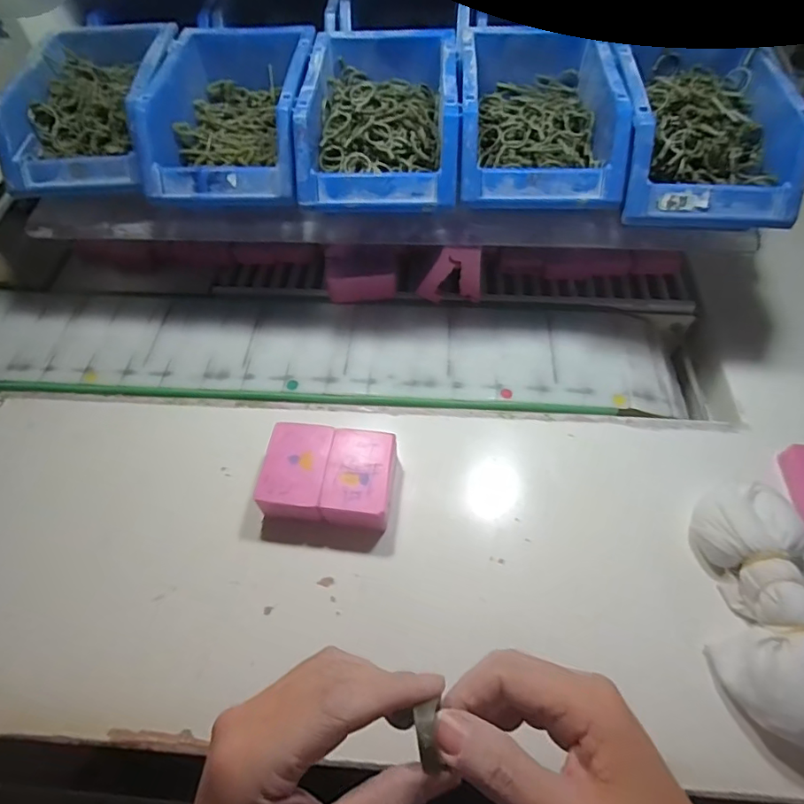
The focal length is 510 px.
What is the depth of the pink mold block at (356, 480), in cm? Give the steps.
Edges: (365, 430), (351, 526)
Real size ~ 7.5 cm
Size in pixels = sqrt((365 - 351)**2 + (526 - 430)**2) = 97 px
Distance from the camera = focal length * real size / size in pixels = 510 * 7.5 / 97 = 39.4 cm
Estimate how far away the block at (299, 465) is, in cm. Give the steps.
Edges: (300, 423), (285, 518)
Real size ~ 7.6 cm
Size in pixels = sqrt((300 - 285)**2 + (518 - 423)**2) = 96 px
Distance from the camera = focal length * real size / size in pixels = 510 * 7.6 / 96 = 40.4 cm
